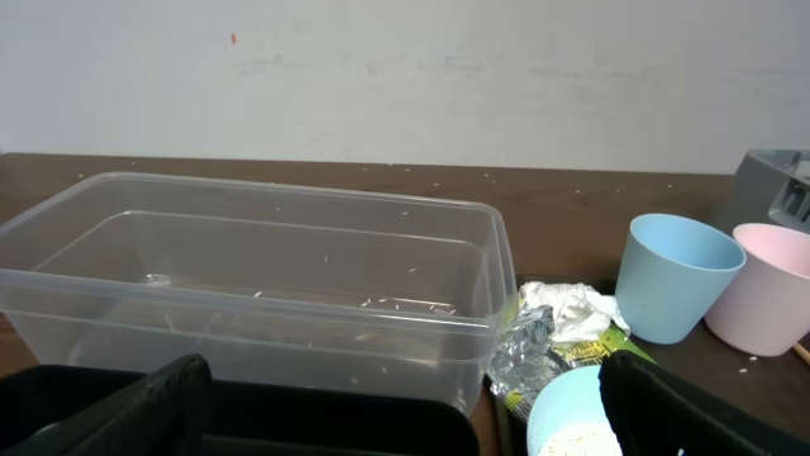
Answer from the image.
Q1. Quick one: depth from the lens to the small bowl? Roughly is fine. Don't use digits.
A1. two hundred thirty-two millimetres

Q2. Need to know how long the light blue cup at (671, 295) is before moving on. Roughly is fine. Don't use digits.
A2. ninety-nine millimetres

